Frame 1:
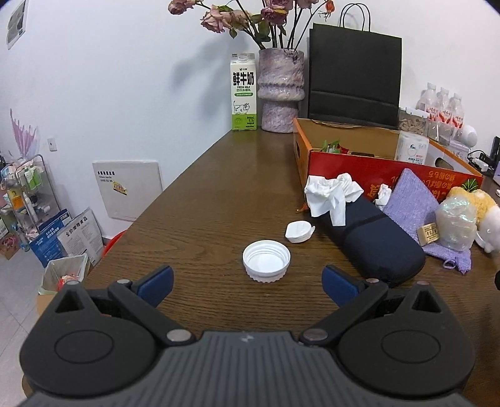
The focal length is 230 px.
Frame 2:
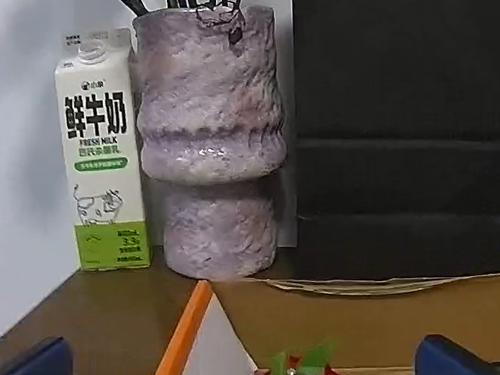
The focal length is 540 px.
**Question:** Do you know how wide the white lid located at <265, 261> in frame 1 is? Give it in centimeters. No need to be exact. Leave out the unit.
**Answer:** 4

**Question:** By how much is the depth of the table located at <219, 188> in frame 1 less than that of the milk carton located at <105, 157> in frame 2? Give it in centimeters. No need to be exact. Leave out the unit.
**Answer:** 15

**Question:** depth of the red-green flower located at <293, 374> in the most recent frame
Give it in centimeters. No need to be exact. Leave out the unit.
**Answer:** 27

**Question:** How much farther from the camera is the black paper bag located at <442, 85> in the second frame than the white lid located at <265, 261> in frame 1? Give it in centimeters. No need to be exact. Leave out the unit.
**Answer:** 21

